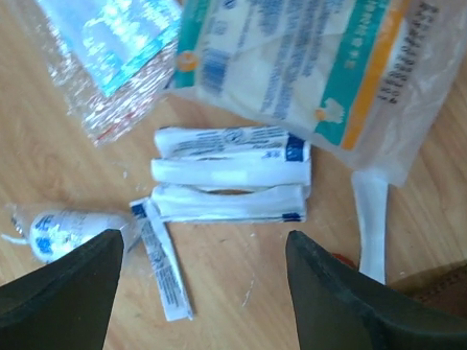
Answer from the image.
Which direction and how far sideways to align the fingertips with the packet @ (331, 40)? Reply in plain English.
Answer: The left/right gap between the gripper fingers and the packet @ (331, 40) measures 53 millimeters right.
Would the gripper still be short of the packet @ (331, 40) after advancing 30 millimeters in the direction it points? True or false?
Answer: True
